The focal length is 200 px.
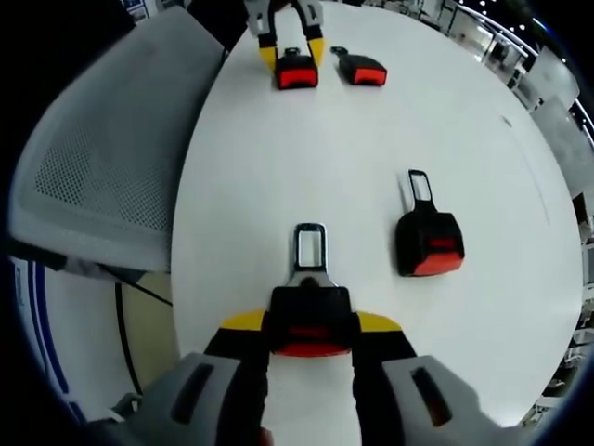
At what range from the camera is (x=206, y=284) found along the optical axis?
0.435 ft

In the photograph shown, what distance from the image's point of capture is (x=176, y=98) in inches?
7.86

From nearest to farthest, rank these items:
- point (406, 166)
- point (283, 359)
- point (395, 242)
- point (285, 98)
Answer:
1. point (283, 359)
2. point (395, 242)
3. point (406, 166)
4. point (285, 98)

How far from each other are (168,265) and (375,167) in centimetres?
20.6

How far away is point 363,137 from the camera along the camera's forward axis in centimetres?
17.0

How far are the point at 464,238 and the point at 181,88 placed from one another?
41.8 cm

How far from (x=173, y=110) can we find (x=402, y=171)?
0.30 metres

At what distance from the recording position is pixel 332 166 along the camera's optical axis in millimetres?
160

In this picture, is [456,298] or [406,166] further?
[406,166]

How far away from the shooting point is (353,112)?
182 mm

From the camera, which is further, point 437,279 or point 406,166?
point 406,166

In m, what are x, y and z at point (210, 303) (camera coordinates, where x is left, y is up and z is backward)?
(0.070, -0.057, -0.128)

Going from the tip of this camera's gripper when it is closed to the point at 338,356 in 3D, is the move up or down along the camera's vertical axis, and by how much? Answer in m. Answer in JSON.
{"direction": "down", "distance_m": 0.029}

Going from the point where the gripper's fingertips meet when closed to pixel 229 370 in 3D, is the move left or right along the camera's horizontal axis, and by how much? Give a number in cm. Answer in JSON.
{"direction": "left", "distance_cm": 3.0}

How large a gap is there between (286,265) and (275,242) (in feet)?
0.06

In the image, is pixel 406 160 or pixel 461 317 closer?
pixel 461 317

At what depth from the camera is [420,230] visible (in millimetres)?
115

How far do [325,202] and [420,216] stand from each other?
0.07 metres

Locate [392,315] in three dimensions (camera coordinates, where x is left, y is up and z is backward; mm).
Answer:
(-65, -64, -123)

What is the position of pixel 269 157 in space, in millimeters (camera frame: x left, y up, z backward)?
(30, 62, -165)

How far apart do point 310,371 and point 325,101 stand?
25.6 centimetres

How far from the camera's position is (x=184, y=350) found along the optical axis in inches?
4.54

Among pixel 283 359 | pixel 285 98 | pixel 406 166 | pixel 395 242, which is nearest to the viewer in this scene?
pixel 283 359

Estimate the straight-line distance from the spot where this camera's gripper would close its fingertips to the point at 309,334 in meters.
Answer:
0.03

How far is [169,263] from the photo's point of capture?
14.8 centimetres

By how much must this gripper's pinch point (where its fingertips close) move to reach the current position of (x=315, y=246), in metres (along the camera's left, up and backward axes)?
(-0.004, 0.048, -0.014)

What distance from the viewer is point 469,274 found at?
127 millimetres
